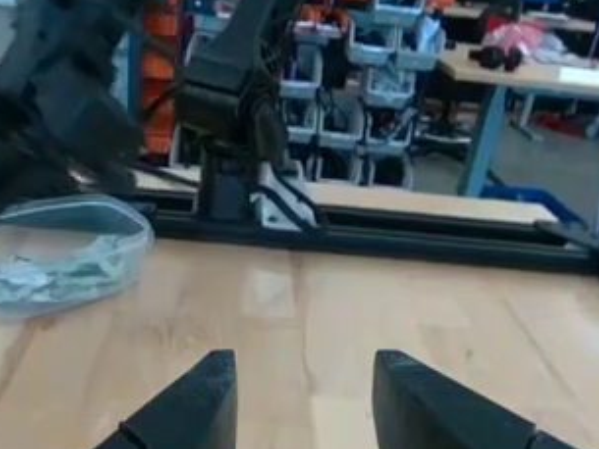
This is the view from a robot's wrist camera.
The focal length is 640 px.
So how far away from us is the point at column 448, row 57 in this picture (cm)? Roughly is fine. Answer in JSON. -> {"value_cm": 226}
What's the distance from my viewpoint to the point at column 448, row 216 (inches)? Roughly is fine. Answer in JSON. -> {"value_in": 26}
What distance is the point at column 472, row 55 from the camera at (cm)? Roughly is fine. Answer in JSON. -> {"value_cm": 228}
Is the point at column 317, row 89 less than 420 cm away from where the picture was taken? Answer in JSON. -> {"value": true}
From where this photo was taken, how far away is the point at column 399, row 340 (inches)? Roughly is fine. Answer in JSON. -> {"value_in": 19}
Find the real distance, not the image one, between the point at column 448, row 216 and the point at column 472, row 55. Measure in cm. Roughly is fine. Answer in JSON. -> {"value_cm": 177}
